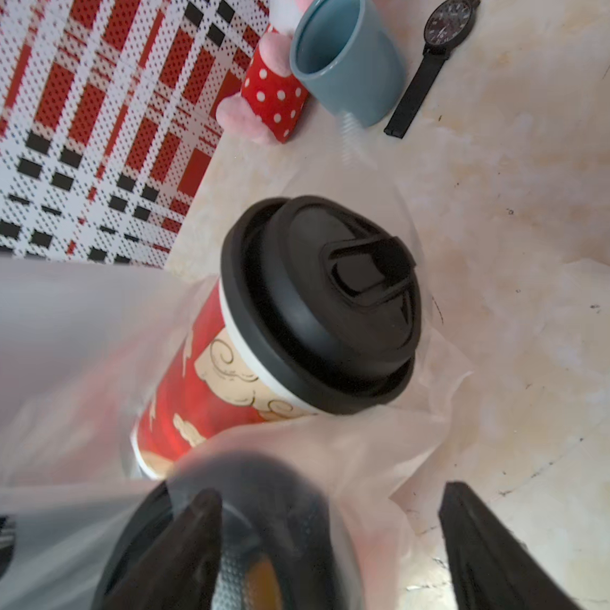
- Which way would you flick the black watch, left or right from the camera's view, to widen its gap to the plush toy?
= right
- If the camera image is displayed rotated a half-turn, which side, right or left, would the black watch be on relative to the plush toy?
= left
